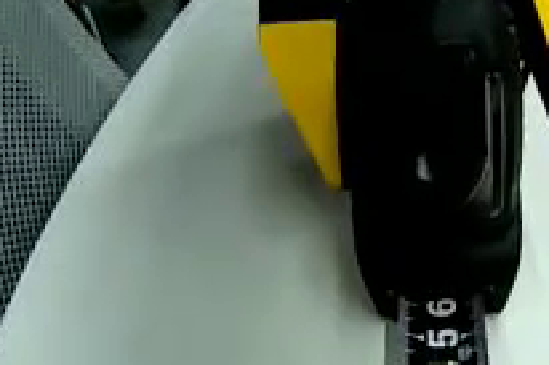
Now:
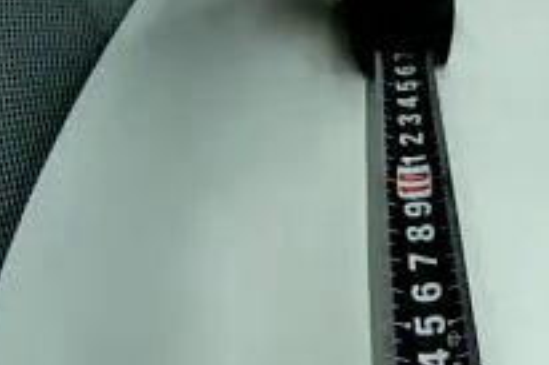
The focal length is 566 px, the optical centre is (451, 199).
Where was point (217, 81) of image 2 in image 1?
[187, 291]
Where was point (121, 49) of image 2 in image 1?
[78, 201]
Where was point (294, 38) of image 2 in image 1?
[292, 229]
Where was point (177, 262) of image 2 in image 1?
out of view
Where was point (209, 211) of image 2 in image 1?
out of view
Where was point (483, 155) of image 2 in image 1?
out of view
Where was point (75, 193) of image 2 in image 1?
out of view
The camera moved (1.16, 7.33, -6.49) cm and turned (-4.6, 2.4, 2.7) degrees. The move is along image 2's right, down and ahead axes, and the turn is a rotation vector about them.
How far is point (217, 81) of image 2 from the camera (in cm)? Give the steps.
Match in image 1: (187, 291)
Lens distortion: too large to triangulate
Depth by eye ≈ 23.2 cm
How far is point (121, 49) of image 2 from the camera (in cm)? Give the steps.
Match in image 1: (78, 201)
Lens distortion: too large to triangulate
Depth by eye ≈ 25.9 cm
